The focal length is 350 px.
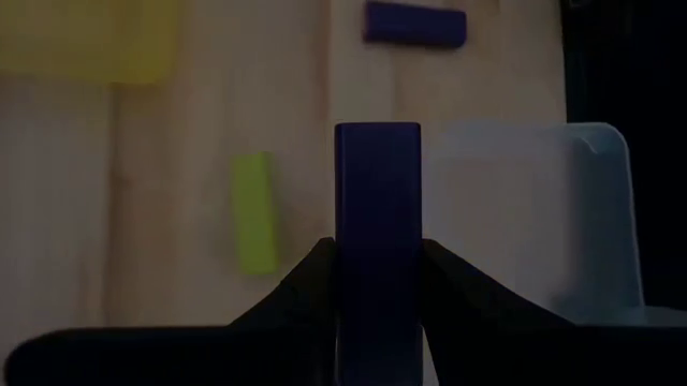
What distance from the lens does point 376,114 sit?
0.825 ft

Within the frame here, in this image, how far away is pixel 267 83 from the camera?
23.8cm

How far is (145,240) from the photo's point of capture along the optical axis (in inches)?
8.54

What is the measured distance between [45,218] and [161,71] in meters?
0.114

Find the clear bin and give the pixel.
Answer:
(536, 214)

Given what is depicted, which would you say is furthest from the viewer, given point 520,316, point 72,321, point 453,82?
point 453,82

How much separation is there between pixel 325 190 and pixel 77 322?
0.171 m

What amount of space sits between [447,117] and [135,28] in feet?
0.727

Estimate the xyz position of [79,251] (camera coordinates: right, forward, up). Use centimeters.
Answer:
(-16.2, 20.9, -3.4)

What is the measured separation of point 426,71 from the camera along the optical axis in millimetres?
262

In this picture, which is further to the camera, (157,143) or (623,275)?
(623,275)

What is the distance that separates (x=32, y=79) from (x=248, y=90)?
0.418 feet

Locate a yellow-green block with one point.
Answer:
(256,209)

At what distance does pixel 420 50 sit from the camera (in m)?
0.261

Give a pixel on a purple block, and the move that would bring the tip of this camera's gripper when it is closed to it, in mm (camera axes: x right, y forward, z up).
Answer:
(413, 25), offset (39, 141, 143)

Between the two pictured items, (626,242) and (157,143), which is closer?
(157,143)

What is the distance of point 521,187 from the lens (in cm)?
27.1

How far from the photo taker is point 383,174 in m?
0.094

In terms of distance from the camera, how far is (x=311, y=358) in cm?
6.1

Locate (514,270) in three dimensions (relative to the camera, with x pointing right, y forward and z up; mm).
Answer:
(130, 266, -57)
